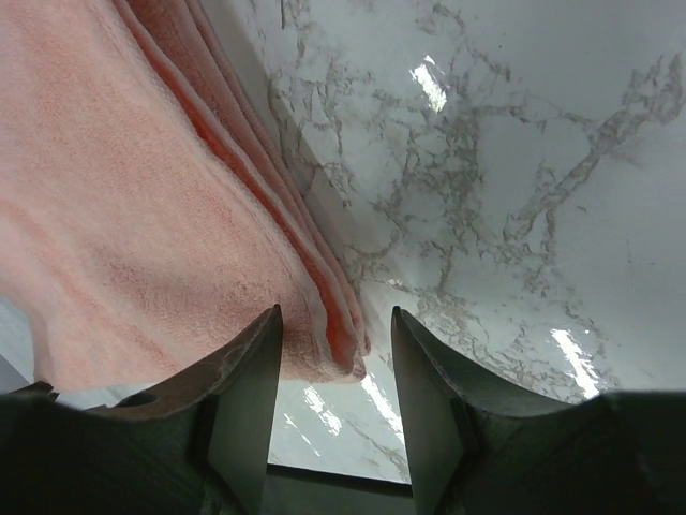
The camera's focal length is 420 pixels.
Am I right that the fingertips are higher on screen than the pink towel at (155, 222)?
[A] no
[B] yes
[A]

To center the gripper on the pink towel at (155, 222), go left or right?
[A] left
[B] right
[A]

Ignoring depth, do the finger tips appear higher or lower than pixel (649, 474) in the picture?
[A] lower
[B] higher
[B]

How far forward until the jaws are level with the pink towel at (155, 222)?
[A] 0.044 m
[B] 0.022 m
[A]

